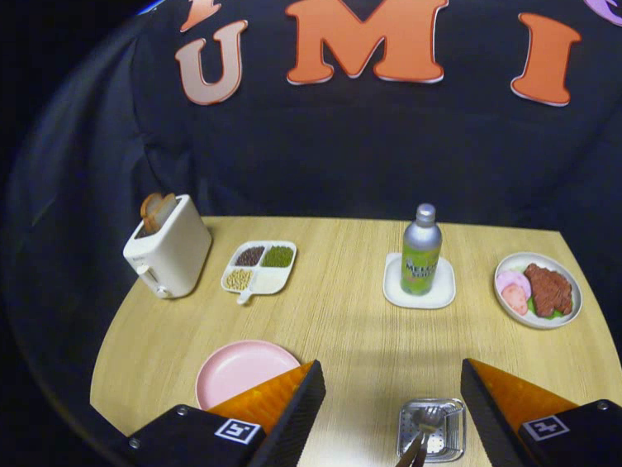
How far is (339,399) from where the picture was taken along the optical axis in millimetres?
321

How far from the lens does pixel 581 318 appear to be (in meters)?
0.289

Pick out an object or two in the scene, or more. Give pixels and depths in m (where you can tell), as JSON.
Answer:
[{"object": "white coaster", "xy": [420, 301], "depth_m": 0.431}, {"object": "wooden table", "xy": [353, 312], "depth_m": 0.450}, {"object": "wire cutlery holder", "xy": [433, 431]}, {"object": "pink plate", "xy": [241, 369], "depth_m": 0.386}, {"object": "toaster", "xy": [169, 248], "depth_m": 0.501}, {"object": "bottle", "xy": [421, 251], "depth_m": 0.367}]

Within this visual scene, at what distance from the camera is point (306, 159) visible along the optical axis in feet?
2.414

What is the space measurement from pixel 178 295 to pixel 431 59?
2.604 ft

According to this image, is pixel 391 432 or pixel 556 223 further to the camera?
pixel 556 223

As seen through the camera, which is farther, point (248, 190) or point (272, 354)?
point (248, 190)

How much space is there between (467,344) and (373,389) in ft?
0.570

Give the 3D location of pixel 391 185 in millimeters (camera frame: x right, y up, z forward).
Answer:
(209, 151, 696)

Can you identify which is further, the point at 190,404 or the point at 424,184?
the point at 424,184

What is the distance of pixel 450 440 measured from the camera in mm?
217

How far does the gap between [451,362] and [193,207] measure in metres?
0.653

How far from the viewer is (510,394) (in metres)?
0.068

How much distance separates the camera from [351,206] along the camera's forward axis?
791 millimetres

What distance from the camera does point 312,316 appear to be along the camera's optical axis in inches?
18.08

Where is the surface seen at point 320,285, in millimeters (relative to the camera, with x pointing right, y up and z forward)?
(15, -115, 520)

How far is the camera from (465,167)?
0.578m

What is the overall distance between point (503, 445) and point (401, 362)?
34.5 centimetres
